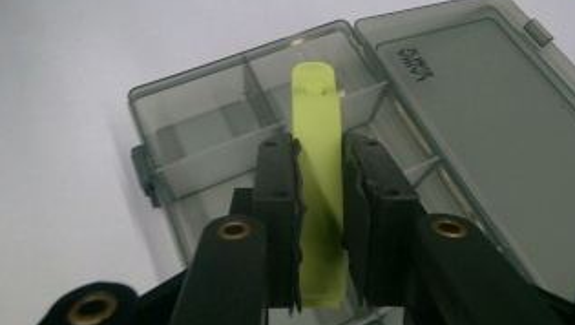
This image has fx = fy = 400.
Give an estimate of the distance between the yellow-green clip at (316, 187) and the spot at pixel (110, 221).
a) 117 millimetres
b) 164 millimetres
b
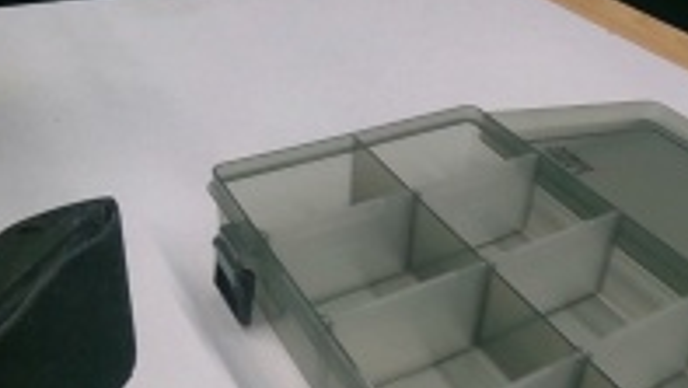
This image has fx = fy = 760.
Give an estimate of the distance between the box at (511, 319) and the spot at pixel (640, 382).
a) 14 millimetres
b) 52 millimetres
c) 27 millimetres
b
